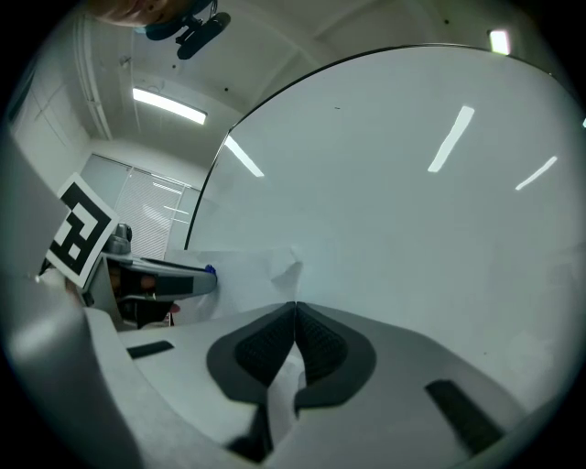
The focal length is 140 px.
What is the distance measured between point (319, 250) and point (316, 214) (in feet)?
0.108

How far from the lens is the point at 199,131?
86.56 inches

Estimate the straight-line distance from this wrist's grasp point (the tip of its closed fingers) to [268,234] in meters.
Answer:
0.070

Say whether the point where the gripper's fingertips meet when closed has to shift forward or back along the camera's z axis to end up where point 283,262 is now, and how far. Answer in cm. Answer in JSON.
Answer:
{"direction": "forward", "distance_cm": 2.6}

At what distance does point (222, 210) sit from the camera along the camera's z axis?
244mm

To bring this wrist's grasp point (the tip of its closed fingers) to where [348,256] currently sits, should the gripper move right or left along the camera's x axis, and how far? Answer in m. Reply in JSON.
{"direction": "right", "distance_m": 0.047}

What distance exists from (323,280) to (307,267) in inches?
0.84

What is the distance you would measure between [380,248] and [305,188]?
9.2 centimetres

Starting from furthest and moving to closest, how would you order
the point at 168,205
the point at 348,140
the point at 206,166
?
the point at 206,166, the point at 168,205, the point at 348,140

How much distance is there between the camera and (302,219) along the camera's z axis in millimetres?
130

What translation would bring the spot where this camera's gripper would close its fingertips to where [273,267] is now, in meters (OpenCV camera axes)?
(-0.014, -0.018, 0.030)

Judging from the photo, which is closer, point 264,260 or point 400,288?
point 400,288

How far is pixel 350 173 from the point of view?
114 mm

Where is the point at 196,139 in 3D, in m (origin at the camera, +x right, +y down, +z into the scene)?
(-2.195, -2.115, 2.368)

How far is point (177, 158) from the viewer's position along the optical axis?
2.153 m

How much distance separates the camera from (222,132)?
2351 mm

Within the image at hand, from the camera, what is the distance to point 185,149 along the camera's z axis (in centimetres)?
224.8

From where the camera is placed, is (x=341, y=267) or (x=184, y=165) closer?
(x=341, y=267)

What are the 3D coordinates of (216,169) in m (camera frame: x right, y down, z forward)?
(-0.238, -0.199, 0.371)

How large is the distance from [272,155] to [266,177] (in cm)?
4.4

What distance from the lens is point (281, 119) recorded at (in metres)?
0.227

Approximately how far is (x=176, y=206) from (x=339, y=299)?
3.123 m

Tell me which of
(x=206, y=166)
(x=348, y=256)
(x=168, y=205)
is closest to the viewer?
(x=348, y=256)

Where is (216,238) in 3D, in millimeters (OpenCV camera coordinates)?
(-137, 9, 226)

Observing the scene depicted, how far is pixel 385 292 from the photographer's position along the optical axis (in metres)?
0.076

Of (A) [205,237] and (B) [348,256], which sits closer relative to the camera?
(B) [348,256]

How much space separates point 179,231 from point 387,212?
3.034 meters
